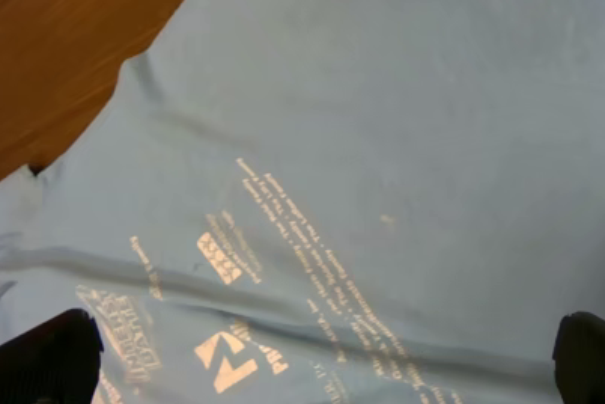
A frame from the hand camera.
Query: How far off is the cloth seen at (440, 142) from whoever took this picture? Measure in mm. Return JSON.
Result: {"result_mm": 288}
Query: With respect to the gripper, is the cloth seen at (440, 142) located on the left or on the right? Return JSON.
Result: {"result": "right"}
